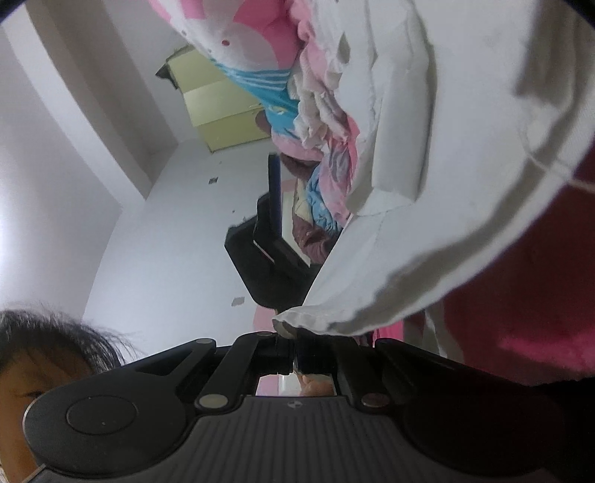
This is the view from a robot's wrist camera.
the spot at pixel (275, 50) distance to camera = 2.0 feet
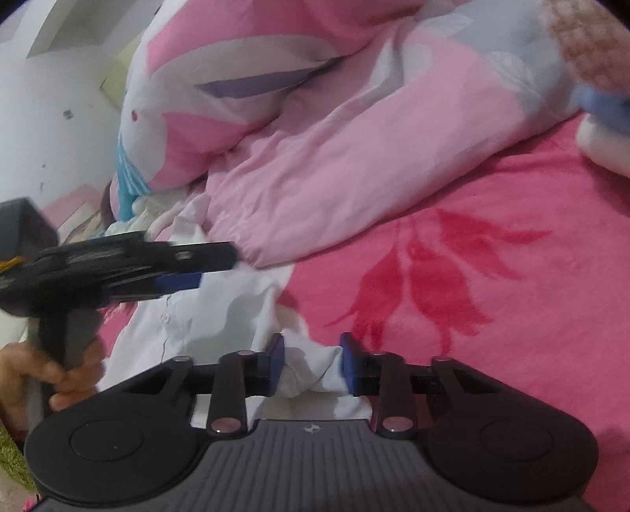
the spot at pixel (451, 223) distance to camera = 0.6 feet
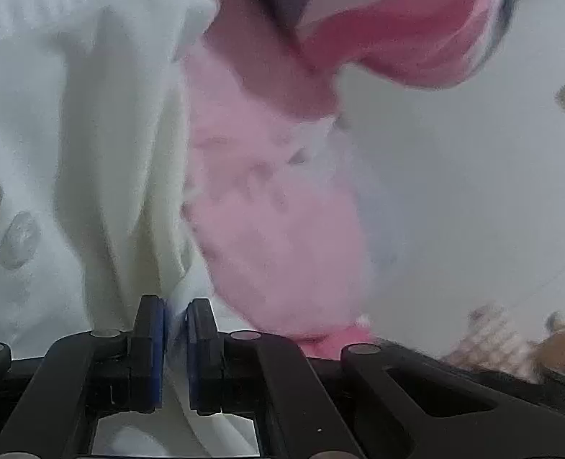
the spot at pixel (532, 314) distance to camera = 4.3 feet
